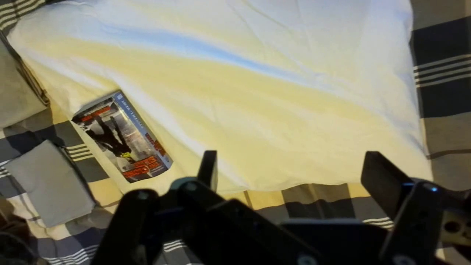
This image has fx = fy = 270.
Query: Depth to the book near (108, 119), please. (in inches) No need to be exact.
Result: 19 in, roughly.
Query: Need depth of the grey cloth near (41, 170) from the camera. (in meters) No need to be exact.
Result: Approximately 0.68 m.
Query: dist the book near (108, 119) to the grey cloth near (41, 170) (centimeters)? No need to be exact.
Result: I get 35 cm.
